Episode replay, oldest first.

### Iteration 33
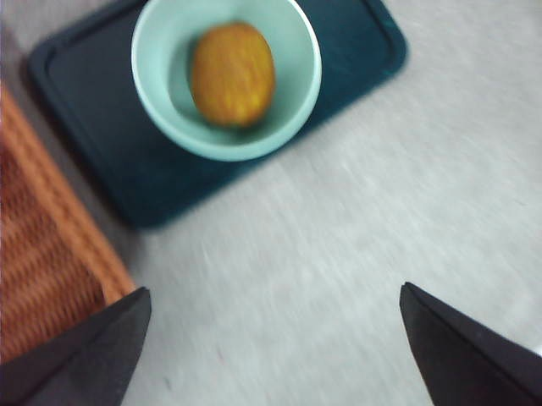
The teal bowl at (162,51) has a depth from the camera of 0.268 m.
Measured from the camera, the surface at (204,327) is 0.297 m away.

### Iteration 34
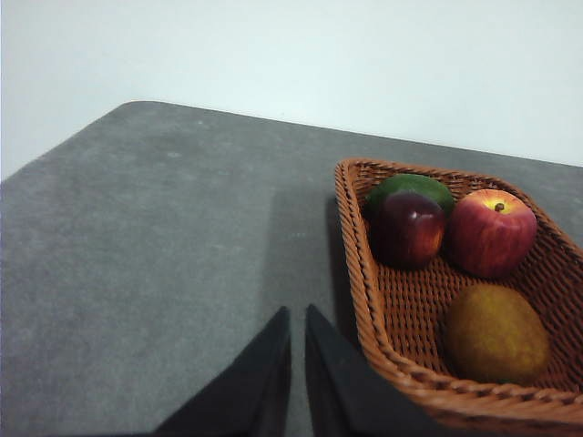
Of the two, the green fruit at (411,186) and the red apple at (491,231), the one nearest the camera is the red apple.
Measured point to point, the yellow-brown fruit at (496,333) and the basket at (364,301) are 0.081 m apart.
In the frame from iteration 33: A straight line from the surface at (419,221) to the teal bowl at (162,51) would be 0.237 m long.
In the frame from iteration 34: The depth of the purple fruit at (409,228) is 0.336 m.
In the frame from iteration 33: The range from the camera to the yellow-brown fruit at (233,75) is 0.263 m.
